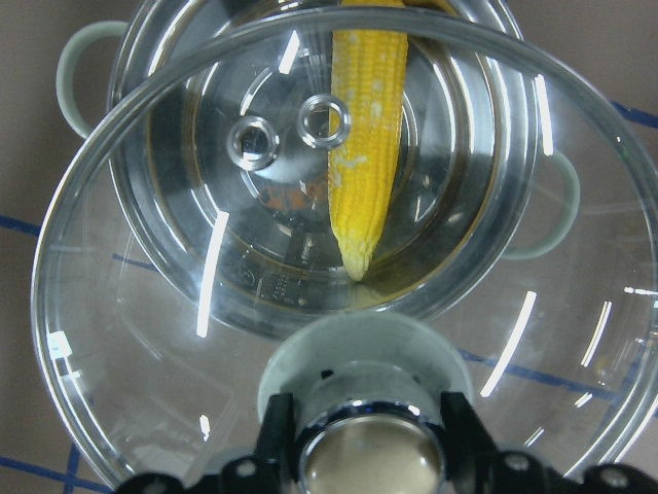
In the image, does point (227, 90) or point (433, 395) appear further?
point (227, 90)

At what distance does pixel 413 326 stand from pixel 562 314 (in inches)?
13.11

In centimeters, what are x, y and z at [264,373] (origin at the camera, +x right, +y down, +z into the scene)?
(-2.2, 4.2, 16.1)

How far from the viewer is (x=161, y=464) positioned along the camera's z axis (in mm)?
383

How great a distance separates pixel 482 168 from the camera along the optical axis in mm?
301

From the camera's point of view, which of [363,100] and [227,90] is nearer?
[363,100]

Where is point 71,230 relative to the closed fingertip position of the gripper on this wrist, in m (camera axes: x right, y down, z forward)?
(-0.107, -0.064, 0.016)

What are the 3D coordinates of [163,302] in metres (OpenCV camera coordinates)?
(-0.150, 0.049, 0.430)

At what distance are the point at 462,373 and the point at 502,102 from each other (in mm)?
176

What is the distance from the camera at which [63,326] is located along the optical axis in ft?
0.62

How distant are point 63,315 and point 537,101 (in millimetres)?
257

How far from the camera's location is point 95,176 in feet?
0.56

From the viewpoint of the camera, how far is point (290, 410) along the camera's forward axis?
14.4 centimetres

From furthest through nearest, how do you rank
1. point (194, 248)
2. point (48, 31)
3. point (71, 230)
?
point (48, 31) > point (194, 248) > point (71, 230)

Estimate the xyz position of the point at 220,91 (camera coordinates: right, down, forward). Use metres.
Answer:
(-0.078, -0.110, 0.338)

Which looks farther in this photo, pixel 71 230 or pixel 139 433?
pixel 139 433

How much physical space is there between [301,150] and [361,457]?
260mm

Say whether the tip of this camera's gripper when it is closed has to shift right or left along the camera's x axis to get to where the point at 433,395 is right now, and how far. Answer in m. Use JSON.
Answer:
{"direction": "right", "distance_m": 0.021}

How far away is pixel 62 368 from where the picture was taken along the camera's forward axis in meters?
0.19

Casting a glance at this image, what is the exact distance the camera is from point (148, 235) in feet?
1.03

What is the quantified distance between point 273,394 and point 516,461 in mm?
75

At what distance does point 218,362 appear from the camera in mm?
429

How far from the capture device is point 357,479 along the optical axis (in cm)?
13.1

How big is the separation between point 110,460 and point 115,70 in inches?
7.60

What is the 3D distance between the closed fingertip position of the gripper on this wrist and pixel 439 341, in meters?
0.04

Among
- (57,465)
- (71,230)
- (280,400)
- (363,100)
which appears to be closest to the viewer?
(280,400)

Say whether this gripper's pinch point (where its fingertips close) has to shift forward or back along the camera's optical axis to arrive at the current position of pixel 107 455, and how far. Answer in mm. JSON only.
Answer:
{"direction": "forward", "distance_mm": 42}
